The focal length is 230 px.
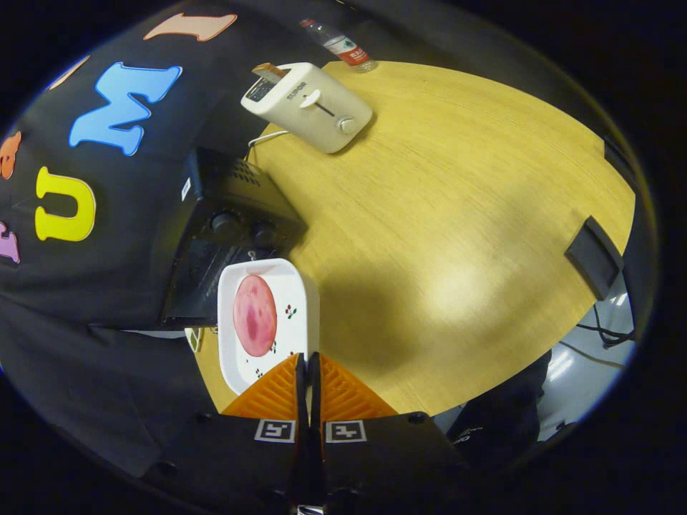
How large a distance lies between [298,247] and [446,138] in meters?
0.32

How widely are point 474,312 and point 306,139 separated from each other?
0.34 m

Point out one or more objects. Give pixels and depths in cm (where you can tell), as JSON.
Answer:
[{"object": "black toaster oven", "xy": [223, 236], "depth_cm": 26.7}, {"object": "white square plate", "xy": [298, 304]}, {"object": "white pop-up toaster", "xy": [309, 107], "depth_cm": 24.5}, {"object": "wooden table", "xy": [459, 214], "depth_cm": 24.0}, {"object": "plastic bottle", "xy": [341, 46]}]

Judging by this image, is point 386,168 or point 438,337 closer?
point 438,337

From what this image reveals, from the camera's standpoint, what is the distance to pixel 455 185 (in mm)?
247

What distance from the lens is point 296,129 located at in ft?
0.89

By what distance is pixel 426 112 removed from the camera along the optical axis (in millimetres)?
282

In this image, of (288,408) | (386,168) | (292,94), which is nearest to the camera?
(288,408)

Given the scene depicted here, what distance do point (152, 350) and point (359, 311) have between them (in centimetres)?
83.6

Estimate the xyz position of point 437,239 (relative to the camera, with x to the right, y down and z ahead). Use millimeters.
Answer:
(110, -23, 253)

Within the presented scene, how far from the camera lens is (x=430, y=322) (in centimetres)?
23.7

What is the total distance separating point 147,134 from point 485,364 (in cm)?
88.0

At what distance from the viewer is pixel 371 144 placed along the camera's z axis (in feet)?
1.11

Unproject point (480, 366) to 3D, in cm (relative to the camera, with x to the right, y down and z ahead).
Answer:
(14.9, 12.8, 18.2)

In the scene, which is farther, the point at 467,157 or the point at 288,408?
the point at 467,157

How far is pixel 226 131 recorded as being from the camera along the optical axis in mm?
511

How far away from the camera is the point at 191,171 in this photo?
262mm

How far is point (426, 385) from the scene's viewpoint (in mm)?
214
